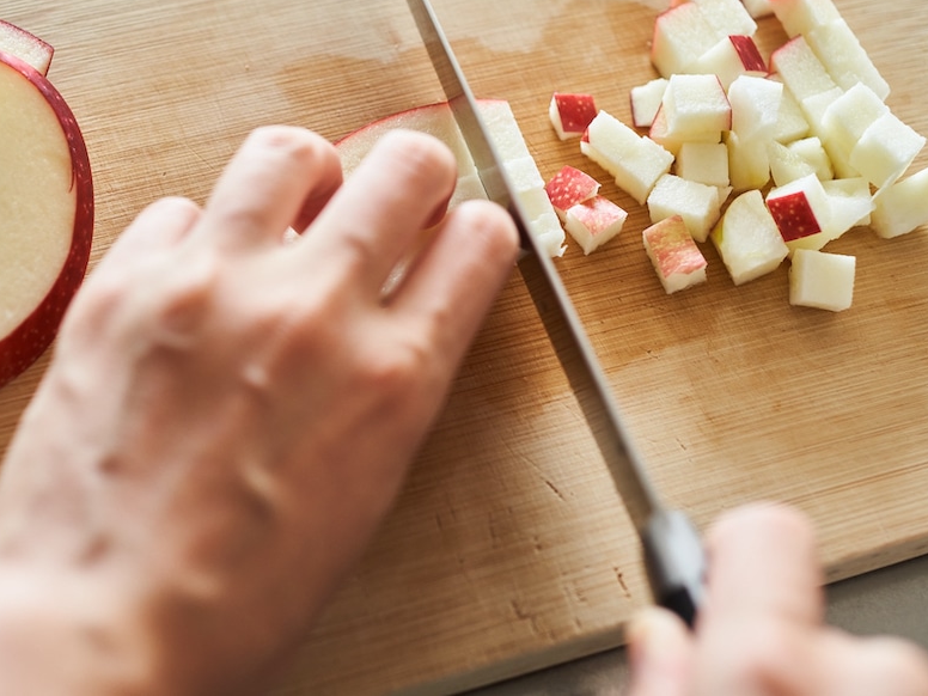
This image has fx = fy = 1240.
Q1. Which of the knife handle at [675, 562] and point [395, 30] is at the greater distance from the camera? Use a full sentence.
A1. When the knife handle at [675, 562] and point [395, 30] are compared by camera distance, the farther is point [395, 30].

Q2. How far does point [703, 384] lie from the point of view of this shot? Use a full sentence.
A2. The scene depth at point [703, 384] is 28.1 centimeters.

Q3. How far back from the lens is the diced apple cube at [849, 123]? Use a full sentence.
A3. Along the camera's viewing axis, the diced apple cube at [849, 123] is 30.2 centimeters out.

Q4. depth from camera for point [74, 394]
Use a full sentence.
A4. Point [74, 394] sits 22.2 centimeters from the camera.

Q5. Report the point-to-point distance between the diced apple cube at [849, 123] and the knife handle at [675, 562]. Use a full sentence.
A5. The 3D distance between the diced apple cube at [849, 123] and the knife handle at [675, 562] comes to 13.6 centimeters.

